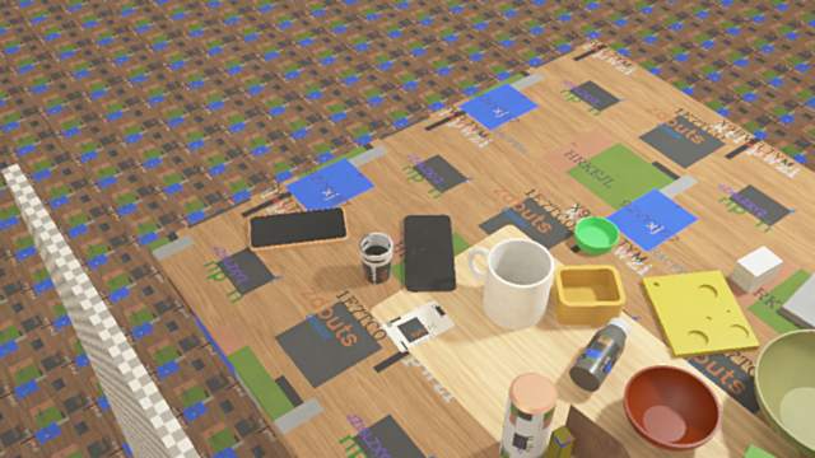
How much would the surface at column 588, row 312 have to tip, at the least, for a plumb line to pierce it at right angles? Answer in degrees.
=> around 89°
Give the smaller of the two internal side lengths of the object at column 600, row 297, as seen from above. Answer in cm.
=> around 5.9 centimetres
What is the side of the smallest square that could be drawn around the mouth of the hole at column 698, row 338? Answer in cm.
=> around 2.8 centimetres
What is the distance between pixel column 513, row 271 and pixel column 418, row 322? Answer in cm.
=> around 15.5 centimetres
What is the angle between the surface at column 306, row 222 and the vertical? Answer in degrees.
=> around 90°
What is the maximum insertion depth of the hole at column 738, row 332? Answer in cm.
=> around 0.4 centimetres
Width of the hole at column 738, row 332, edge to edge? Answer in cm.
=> around 2.7 centimetres
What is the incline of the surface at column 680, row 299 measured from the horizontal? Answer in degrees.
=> around 0°
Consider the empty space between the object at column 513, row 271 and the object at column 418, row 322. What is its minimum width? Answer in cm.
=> around 4.8 centimetres
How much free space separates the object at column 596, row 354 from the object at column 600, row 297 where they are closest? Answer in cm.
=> around 1.1 centimetres
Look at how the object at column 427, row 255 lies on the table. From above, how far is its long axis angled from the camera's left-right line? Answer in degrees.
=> around 89°
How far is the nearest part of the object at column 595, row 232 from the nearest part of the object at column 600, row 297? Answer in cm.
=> around 5.4 centimetres
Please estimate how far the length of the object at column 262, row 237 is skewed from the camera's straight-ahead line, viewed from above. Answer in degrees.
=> around 81°
